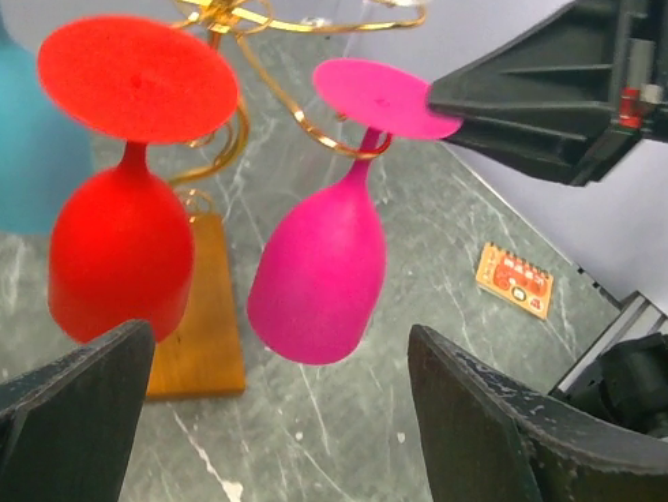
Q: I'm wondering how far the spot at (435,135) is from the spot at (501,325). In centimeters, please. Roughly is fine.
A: About 48 cm
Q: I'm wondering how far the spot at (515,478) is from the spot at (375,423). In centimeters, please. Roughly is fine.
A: About 47 cm
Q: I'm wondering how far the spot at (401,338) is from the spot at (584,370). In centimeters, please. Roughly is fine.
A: About 25 cm
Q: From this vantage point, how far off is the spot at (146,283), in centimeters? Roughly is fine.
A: About 27 cm
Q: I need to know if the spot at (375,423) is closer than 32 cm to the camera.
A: No
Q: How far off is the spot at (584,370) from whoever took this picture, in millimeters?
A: About 671 mm
